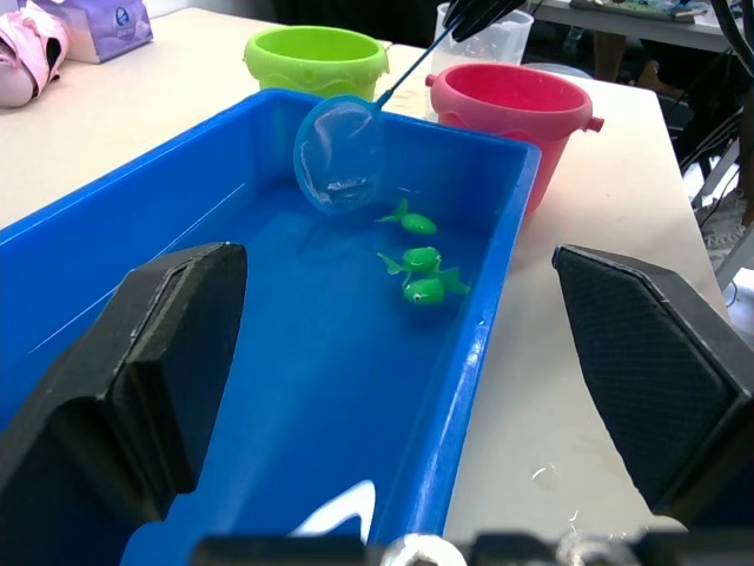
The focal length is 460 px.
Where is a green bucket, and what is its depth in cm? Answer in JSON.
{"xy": [325, 70], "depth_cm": 32.4}
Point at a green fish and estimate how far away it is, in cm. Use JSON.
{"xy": [415, 223], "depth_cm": 29.9}
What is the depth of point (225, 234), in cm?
29.1
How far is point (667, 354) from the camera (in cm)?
6.5
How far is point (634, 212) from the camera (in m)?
0.384
